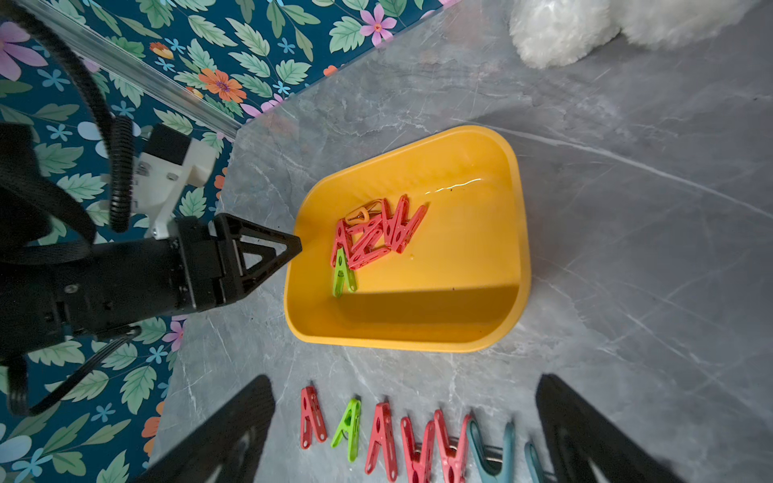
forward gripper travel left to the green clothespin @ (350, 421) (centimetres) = 11
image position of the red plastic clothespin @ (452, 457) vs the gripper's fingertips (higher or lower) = lower
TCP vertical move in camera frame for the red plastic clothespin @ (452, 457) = down
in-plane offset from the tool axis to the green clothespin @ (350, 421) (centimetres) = 5 to the left, 20 down
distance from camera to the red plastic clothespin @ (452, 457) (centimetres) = 21
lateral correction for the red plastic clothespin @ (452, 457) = right
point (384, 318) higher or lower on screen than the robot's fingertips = higher
